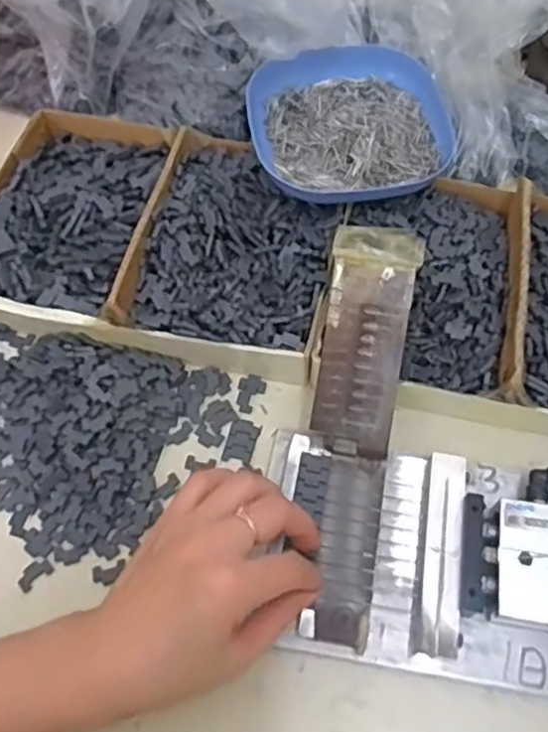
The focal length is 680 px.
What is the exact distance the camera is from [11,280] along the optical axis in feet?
1.497

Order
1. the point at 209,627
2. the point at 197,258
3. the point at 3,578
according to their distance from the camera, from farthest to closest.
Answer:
the point at 197,258 > the point at 3,578 > the point at 209,627

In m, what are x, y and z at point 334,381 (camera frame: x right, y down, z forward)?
(0.037, 0.009, 0.409)

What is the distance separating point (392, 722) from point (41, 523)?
223 millimetres

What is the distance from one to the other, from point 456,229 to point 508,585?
8.98 inches

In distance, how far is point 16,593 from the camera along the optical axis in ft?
1.336

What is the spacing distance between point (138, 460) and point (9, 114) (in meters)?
0.323

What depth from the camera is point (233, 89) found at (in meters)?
0.504

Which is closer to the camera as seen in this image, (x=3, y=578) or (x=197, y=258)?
(x=3, y=578)

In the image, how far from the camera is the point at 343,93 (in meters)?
0.491

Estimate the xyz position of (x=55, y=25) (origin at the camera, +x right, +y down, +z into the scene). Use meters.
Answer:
(-0.172, -0.268, 0.526)

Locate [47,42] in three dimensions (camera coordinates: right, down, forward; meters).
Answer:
(-0.179, -0.257, 0.532)

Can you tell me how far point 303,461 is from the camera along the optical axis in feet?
1.358

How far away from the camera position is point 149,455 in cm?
43.6

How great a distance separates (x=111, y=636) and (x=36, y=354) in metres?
0.197

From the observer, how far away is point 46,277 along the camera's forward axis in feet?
1.511

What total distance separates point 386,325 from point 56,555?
0.751 feet

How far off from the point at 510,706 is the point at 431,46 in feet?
1.499

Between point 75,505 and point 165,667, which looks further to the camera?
point 75,505

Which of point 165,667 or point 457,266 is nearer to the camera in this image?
point 165,667

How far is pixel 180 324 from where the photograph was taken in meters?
0.433

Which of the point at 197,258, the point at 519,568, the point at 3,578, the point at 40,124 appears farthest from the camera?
the point at 40,124

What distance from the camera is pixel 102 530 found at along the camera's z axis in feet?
1.370
